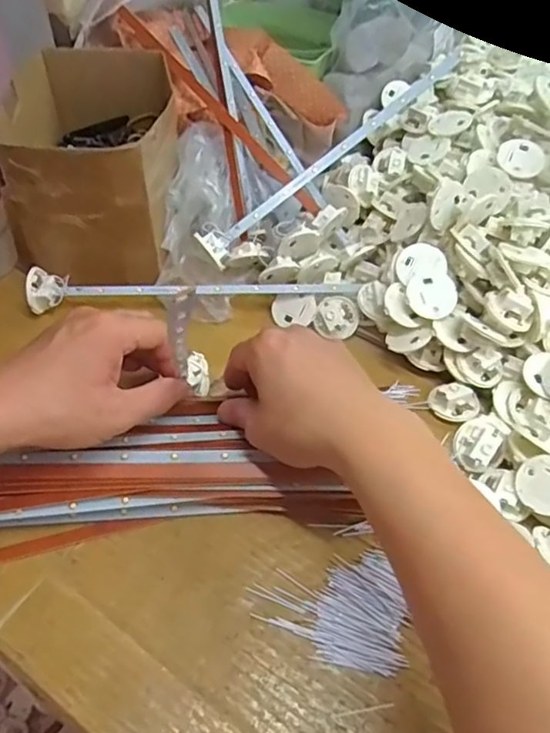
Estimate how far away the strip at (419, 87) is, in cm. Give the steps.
Edge pixels: (213, 261), (454, 52)
Actual size ≈ 28.6 cm
Apparent size = √((454 − 213)² + (261 − 52)²) = 319 px
Focal length ≈ 580 px
Depth = focal length × actual size / apparent size = 580 × 28.6 / 319 = 52.0 cm
